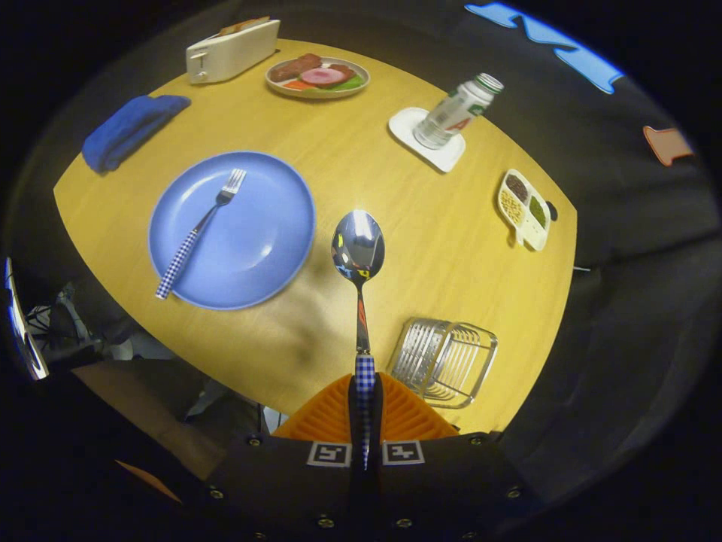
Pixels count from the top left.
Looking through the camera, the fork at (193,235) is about 9.2 inches away.
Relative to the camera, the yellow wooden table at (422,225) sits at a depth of 13.6 inches.
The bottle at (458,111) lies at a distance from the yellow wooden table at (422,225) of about 8.2 inches.
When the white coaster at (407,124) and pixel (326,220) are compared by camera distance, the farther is the white coaster at (407,124).
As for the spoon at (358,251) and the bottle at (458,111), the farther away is the bottle.
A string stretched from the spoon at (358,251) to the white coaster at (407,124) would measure 14.6 inches.
